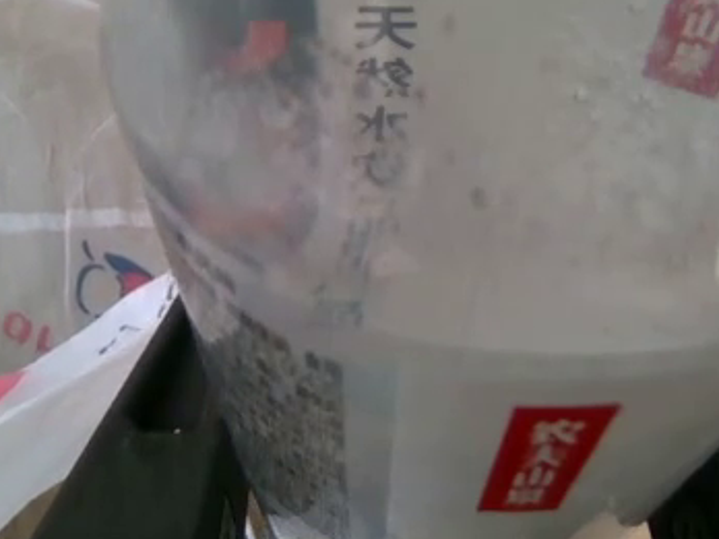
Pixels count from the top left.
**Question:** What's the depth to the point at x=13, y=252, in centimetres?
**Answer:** 25.9 centimetres.

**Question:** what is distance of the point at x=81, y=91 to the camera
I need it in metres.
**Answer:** 0.307 metres.

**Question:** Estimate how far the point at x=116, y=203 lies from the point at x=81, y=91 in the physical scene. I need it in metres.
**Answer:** 0.055 metres.

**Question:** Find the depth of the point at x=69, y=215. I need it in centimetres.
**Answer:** 28.3 centimetres.

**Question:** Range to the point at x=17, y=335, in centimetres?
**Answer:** 24.4 centimetres.

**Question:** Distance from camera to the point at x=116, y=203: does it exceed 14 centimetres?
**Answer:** Yes.

